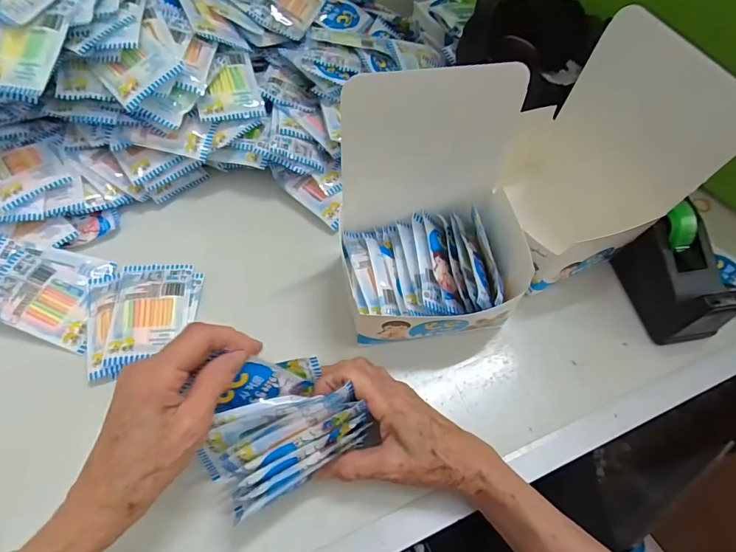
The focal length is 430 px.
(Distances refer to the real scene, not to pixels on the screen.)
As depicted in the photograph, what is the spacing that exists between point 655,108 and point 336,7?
0.394 meters

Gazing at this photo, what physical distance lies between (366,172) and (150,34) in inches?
10.36

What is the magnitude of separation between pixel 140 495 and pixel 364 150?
27.5 centimetres

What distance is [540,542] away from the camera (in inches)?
11.45

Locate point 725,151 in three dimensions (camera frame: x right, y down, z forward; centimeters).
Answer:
(26.1, -9.1, 31.6)

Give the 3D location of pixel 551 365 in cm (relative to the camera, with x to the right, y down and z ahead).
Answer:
(16.8, 8.2, 39.7)

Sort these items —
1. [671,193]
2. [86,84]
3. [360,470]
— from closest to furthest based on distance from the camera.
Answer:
[360,470] → [671,193] → [86,84]

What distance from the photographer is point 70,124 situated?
1.527ft

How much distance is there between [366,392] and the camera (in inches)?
12.30

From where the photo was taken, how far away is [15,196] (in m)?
0.411

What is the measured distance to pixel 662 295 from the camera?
0.395 meters

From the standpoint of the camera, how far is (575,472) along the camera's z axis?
0.455m

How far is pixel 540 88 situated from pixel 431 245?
0.243 metres

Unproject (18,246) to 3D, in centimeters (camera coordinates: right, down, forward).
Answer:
(-33.2, -2.8, 41.2)

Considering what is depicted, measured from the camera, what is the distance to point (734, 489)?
24.22 inches

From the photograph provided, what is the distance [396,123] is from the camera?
0.336 m

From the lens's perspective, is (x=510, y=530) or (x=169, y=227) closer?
(x=510, y=530)

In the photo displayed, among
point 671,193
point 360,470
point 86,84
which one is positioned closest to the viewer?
point 360,470

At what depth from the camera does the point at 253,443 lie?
0.296 m

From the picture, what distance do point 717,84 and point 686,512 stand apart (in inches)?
27.98

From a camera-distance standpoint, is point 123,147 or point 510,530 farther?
point 123,147

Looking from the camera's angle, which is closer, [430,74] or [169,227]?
[430,74]

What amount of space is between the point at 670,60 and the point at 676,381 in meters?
0.271
